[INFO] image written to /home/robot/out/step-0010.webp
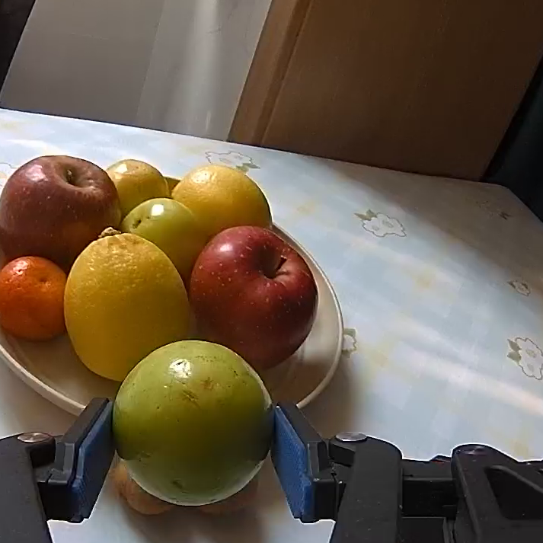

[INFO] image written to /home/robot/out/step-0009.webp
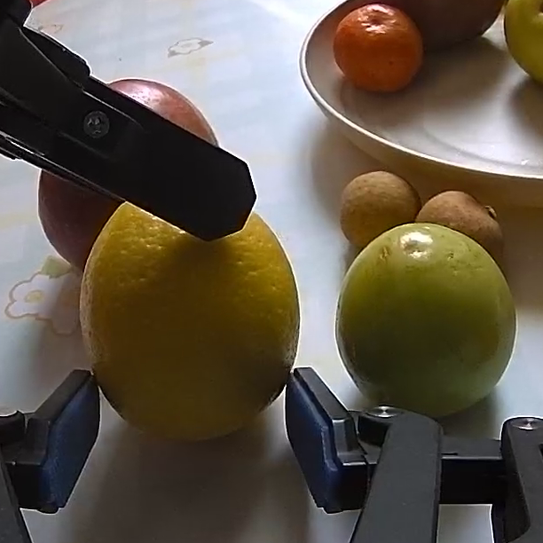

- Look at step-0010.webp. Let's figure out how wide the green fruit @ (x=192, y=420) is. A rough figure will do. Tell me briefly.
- Around 39 mm, I'd say.
